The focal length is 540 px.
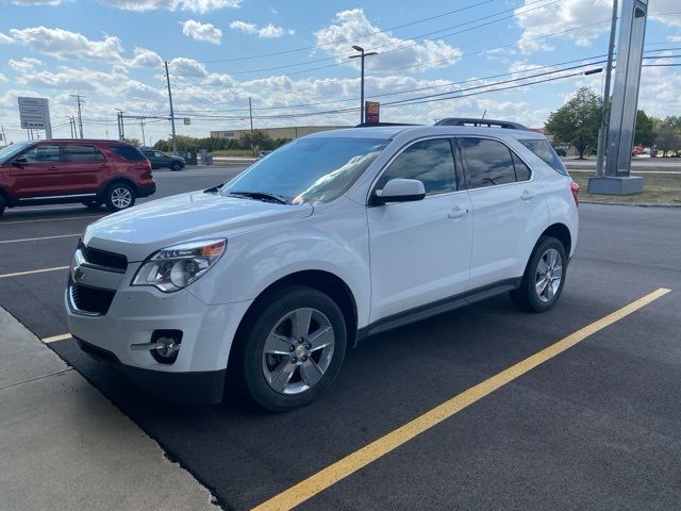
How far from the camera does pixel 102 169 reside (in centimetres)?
1353

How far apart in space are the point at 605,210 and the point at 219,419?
46.3 ft

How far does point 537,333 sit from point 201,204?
3121 millimetres

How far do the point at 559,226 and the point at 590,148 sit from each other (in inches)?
2876

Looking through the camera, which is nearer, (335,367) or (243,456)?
(243,456)

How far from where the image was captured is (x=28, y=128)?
49656 mm

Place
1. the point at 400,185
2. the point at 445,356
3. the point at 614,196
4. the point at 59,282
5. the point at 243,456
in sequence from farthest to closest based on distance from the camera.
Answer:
the point at 614,196
the point at 59,282
the point at 445,356
the point at 400,185
the point at 243,456

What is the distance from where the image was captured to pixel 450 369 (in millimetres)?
4055

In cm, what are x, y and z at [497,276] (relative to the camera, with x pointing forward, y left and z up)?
(478, -140, -18)

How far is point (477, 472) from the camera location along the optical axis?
278cm

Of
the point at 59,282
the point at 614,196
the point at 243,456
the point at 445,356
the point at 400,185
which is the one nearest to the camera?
the point at 243,456

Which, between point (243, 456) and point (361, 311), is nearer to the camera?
point (243, 456)

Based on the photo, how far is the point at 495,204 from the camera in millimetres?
4621

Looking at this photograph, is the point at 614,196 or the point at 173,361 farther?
the point at 614,196

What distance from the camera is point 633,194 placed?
18.2 meters

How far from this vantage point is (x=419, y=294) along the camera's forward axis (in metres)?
4.07

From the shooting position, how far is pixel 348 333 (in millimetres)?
3752

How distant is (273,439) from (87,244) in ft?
5.57

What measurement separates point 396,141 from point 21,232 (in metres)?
9.35

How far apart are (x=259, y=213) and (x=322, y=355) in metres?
1.02

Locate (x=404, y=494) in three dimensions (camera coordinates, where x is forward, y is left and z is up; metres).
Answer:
(2.61, -0.31, -1.16)

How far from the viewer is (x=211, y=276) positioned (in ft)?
9.66

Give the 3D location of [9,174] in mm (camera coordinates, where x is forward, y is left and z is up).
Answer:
(12352, 7629, 1874)
